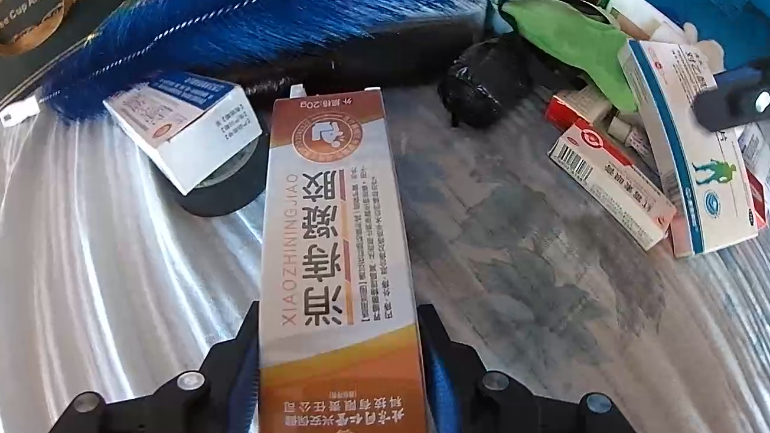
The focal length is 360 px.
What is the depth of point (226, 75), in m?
0.156
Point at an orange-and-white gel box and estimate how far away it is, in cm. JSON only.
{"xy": [341, 402], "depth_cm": 8.1}
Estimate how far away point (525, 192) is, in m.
0.144
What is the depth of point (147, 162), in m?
0.170
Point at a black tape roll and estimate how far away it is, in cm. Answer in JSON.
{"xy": [237, 184], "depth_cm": 14.2}
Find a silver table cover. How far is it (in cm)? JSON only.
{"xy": [49, 272], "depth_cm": 13.9}
